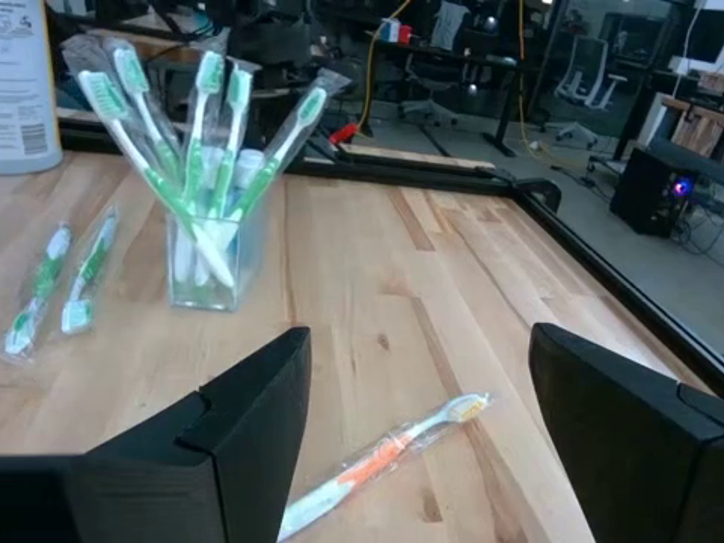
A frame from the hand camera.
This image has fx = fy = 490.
Which lies at a shorter distance from the camera: the spot at (435, 104) or the spot at (216, 438)?
The spot at (216, 438) is the nearer one.
camera distance: the spot at (576, 174) less than the spot at (471, 373)? Write 1 for yes and 0 for no.
0
Which one's nearer, the spot at (582, 154) or the spot at (210, 91)?
The spot at (210, 91) is nearer the lens.
For this image, determine the depth of the spot at (39, 190). In centimeters, please.
It's about 52.1cm away.
